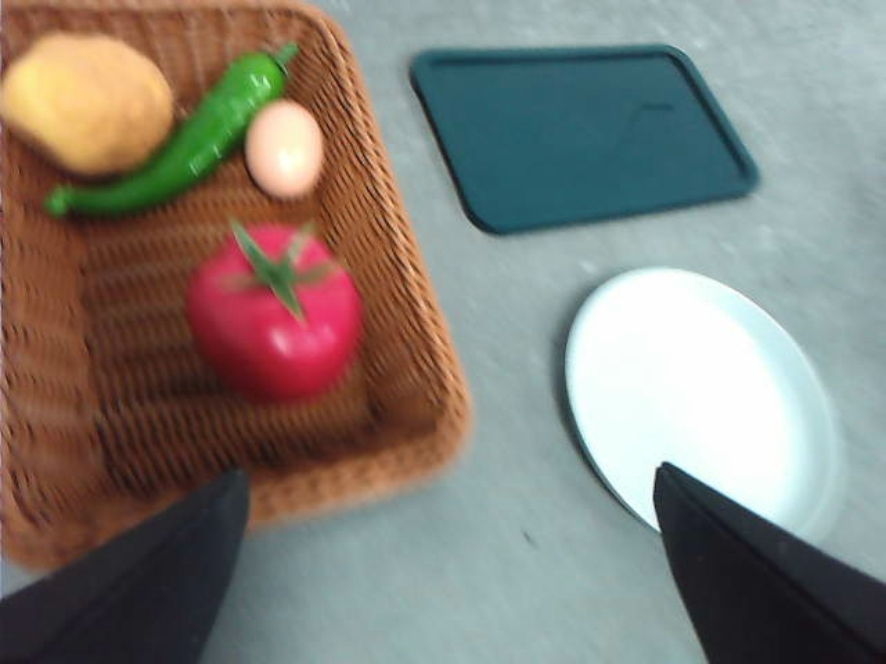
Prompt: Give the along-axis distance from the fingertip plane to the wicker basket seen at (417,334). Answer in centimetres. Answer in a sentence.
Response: Measured along the approach axis, the fingertips are short of the wicker basket seen at (417,334) by 19.1 centimetres.

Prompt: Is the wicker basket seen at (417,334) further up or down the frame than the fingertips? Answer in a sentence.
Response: In the frame, the wicker basket seen at (417,334) appears further up.

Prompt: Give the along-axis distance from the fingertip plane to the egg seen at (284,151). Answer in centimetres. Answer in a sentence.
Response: Measured along the approach axis, the fingertips are short of the egg seen at (284,151) by 26.3 centimetres.

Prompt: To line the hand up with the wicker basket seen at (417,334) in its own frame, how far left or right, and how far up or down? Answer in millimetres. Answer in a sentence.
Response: In the gripper's own frame, pointing the fingers straight at the wicker basket seen at (417,334) calls for a shift of 19 millimetres left and 40 millimetres down.

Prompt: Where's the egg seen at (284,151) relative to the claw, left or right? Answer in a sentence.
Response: To grasp the egg seen at (284,151), the jaws have to slide left.

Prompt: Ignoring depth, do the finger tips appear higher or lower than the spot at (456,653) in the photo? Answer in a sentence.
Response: The finger tips are higher in the photo.

